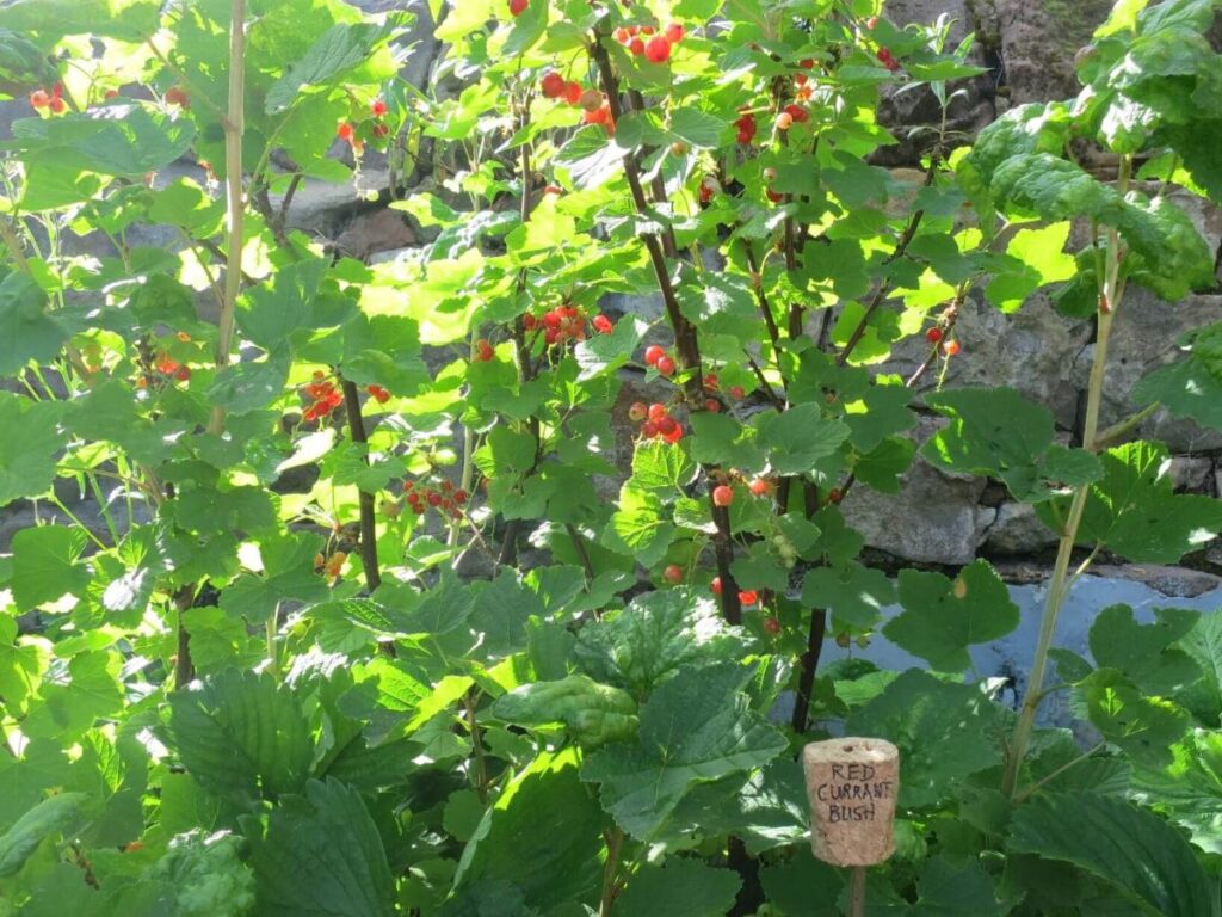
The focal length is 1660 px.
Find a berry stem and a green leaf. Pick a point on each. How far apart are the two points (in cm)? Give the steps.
Berry stem: pixel (1074, 508), depth ≈ 89.1 cm
Green leaf: pixel (682, 746), depth ≈ 68.6 cm
Offset across the image ≈ 23.7 cm
Depth offset = 89.1 - 68.6 = 20.5 cm
Distance = sqrt(offset across the image^2 + depth offset^2) = sqrt(23.7^2 + 20.5^2) = 31.3 cm
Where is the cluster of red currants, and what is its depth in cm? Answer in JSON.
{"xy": [566, 324], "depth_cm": 100.9}
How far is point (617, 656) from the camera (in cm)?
73.3
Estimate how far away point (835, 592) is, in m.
0.971
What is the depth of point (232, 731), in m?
0.724
